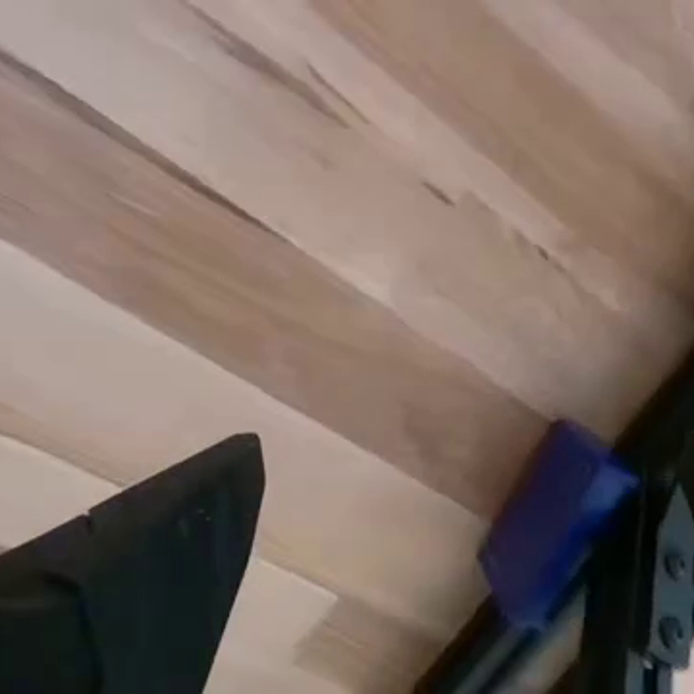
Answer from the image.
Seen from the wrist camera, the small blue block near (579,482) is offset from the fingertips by 0.038 metres right.
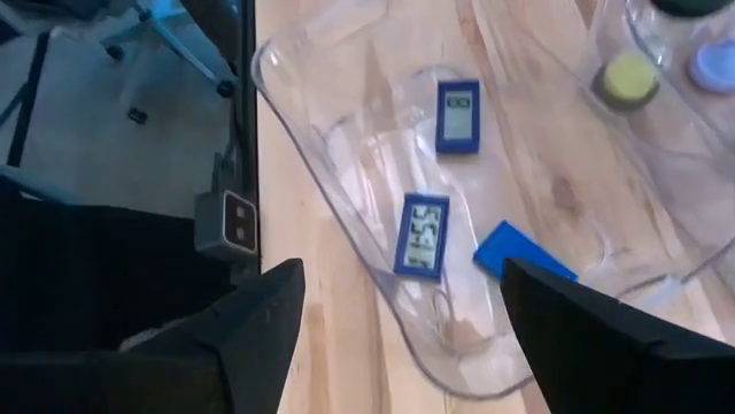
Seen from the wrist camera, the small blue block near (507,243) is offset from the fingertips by 0.082 metres right.
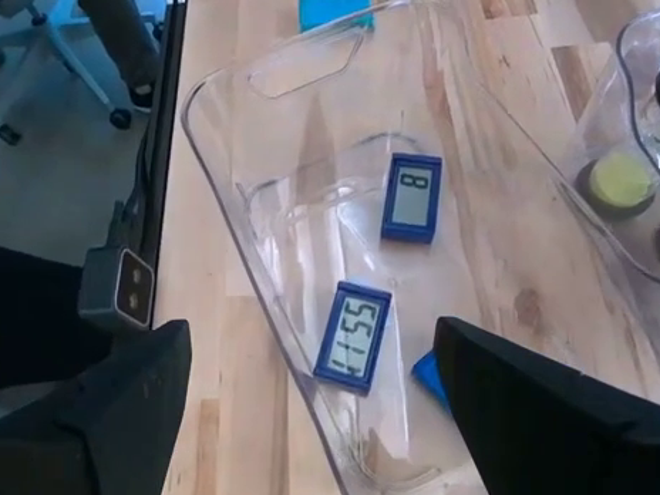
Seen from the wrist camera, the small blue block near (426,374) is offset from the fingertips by 0.074 metres right.
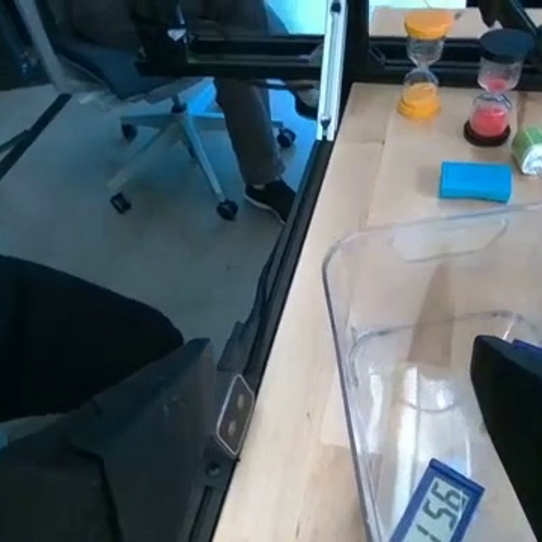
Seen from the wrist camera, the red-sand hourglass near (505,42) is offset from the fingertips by 0.164 metres right.
